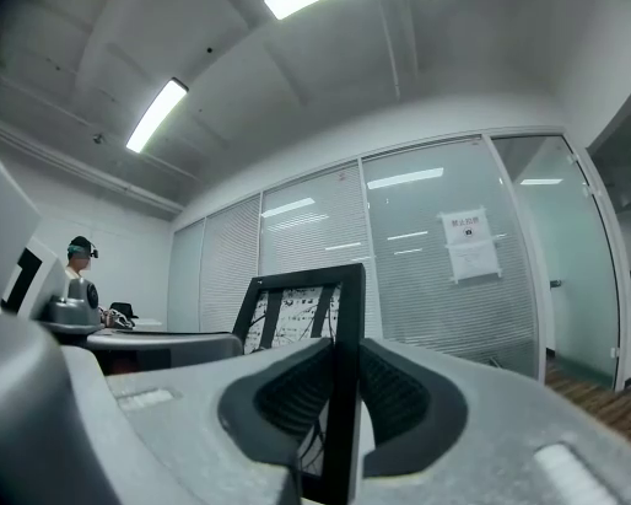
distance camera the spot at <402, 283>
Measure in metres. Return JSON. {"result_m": 1.147}
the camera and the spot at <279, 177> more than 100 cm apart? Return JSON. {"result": true}
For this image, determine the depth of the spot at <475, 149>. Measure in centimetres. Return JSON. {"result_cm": 100.6}
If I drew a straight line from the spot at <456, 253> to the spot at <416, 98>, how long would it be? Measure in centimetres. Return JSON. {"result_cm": 153.0}
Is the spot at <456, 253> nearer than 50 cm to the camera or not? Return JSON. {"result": false}
